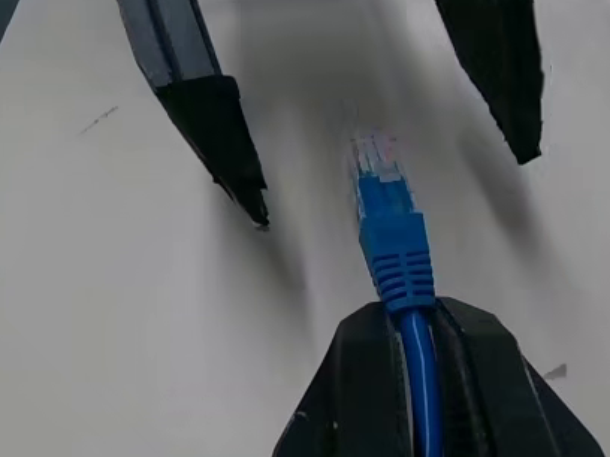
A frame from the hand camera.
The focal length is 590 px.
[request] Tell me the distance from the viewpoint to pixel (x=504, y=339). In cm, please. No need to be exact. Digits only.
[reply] 7
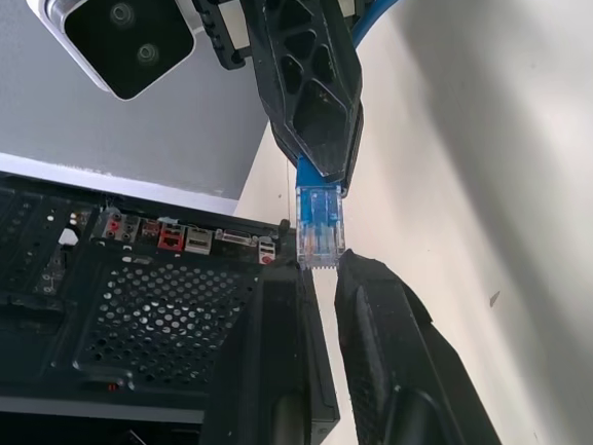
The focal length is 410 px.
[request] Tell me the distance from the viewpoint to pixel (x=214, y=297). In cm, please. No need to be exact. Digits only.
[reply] 28
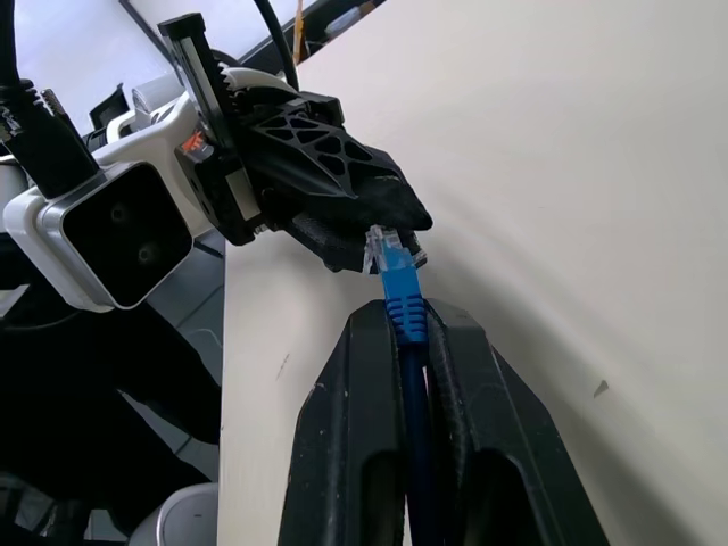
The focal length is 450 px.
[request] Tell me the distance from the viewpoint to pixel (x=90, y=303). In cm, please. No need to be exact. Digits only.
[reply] 16
